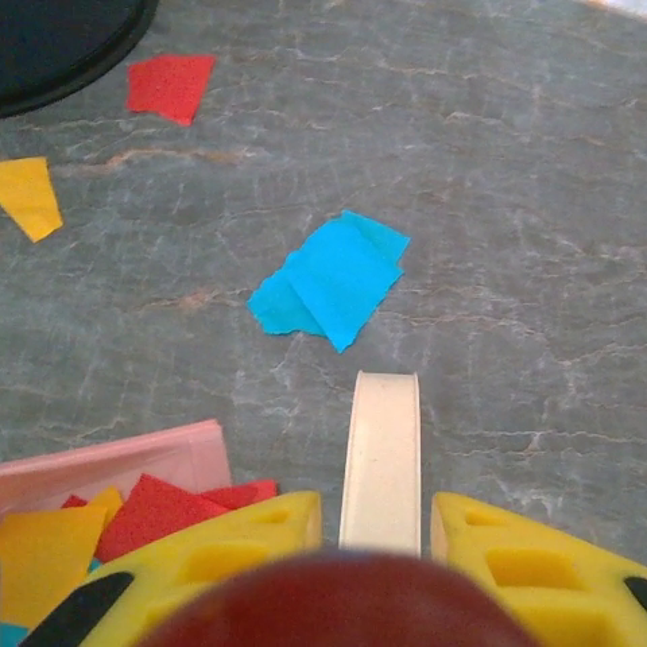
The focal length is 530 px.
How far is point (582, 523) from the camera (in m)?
0.252
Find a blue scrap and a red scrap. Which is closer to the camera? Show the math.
Blue scrap: pixel (332, 276), depth ~ 29.7 cm
Red scrap: pixel (167, 84), depth ~ 35.2 cm
Comparison: 29.7 < 35.2
Closer: blue scrap
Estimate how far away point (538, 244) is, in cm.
31.4
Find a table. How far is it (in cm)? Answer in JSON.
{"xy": [588, 270], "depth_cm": 30.9}
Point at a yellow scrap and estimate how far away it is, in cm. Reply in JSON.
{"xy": [22, 193], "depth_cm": 31.2}
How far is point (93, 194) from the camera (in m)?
0.315
